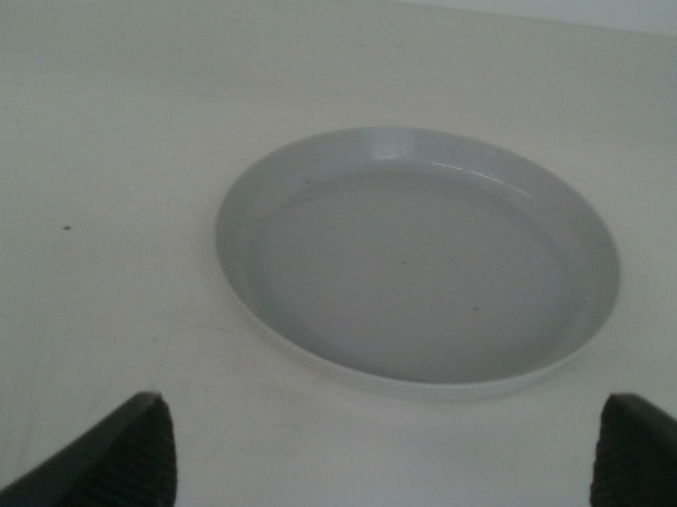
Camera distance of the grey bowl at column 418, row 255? 33.0cm
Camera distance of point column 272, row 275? 31.4cm
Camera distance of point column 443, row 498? 23.3cm
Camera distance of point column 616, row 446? 11.0cm
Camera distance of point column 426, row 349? 28.4cm
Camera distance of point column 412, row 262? 32.6cm
